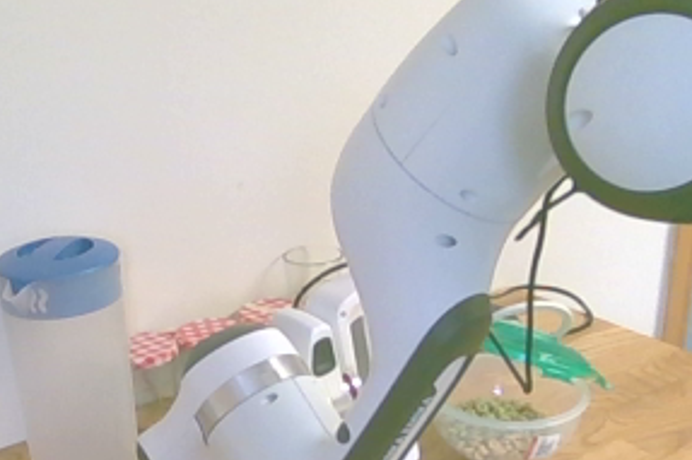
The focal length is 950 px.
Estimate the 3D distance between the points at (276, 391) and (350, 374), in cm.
16.1
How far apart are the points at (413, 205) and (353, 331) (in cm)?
31.5
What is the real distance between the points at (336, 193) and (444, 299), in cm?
8.6
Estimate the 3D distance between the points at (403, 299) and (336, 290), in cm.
27.6
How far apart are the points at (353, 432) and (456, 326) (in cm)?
10.3
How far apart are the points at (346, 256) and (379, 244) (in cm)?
2.9
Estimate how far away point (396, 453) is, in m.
0.623
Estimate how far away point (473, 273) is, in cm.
54.2
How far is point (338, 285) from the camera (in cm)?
82.2
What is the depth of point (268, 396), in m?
0.681
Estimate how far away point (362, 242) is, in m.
0.538
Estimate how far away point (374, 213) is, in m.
0.523
